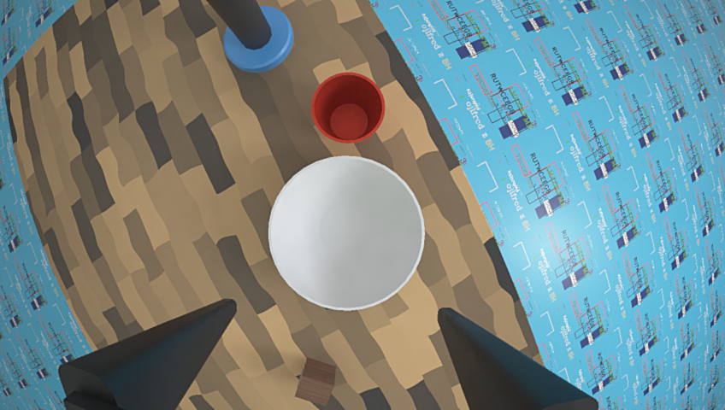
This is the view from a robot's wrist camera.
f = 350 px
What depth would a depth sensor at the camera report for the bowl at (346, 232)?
About 418 mm
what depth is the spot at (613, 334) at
About 1179 mm
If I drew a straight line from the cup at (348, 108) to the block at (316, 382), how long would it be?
About 335 mm
